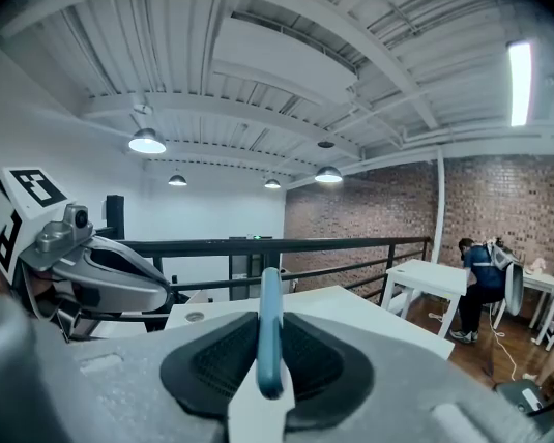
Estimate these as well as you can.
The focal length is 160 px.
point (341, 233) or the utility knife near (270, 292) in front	The utility knife near (270, 292).
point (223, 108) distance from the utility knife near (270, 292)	263 cm.
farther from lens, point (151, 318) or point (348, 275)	Point (348, 275).
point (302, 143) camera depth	338 cm.
